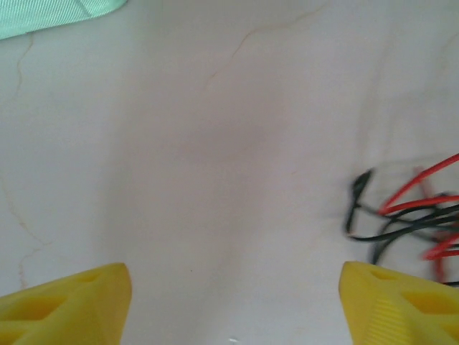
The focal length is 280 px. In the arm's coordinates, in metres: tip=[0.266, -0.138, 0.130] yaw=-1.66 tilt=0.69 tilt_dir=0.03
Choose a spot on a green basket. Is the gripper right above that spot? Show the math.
Green basket: at (21, 16)
Where the gripper would land: (250, 256)
Offset right in the image: about -0.198 m
Offset up in the image: about 0.208 m
Image right, in the arm's axes = (cos(yaw), sin(yaw)) = (cos(-1.66), sin(-1.66)) = (-0.089, -0.996)
Image up, in the arm's axes = (-sin(yaw), cos(yaw)) = (0.996, -0.089)
Move = offset right * image right + offset up * image up = -0.198 * (-0.089, -0.996) + 0.208 * (0.996, -0.089) = (0.225, 0.179) m
Target = tip + move = (0.266, -0.138) + (0.225, 0.179) = (0.491, 0.041) m
Distance to move = sqrt(0.225^2 + 0.179^2) = 0.288 m
Lined up (within 0.02 m)? 0.288 >= 0.02, so no
